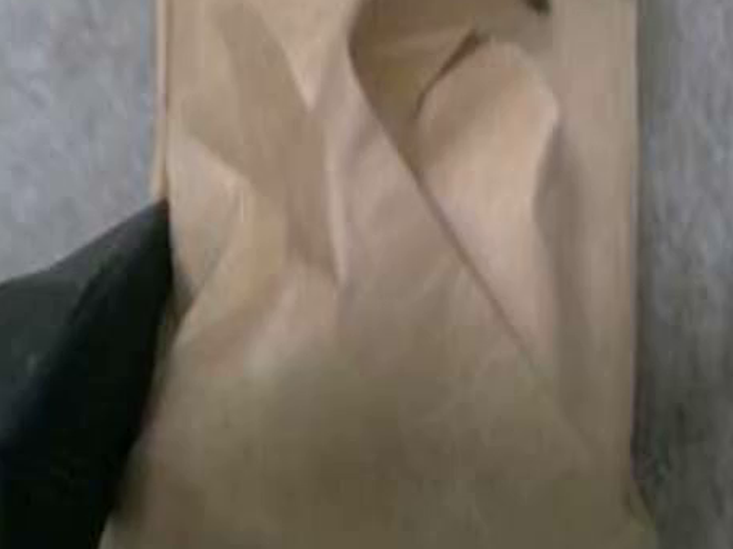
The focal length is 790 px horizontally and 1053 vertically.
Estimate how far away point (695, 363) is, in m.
0.133
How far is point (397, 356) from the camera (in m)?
0.100
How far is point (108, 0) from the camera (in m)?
0.151
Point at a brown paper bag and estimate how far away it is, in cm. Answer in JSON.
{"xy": [398, 221], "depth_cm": 10.0}
